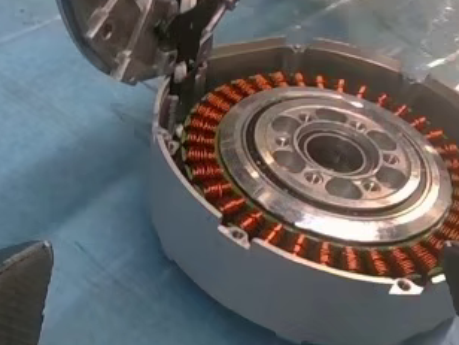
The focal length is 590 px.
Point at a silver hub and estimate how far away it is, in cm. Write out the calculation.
Location: (325, 159)
Opposite edges: (219, 136), (450, 194)
Size in the image = sqrt((450 - 219)^2 + (194 - 136)^2) = 238 px
True size: about 5.8 cm
Depth = focal length * true size / size in the image = 590 * 5.8 / 238 = 14.4 cm
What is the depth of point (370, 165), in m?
0.15
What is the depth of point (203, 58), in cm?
15.7
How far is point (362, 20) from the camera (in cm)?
26.7
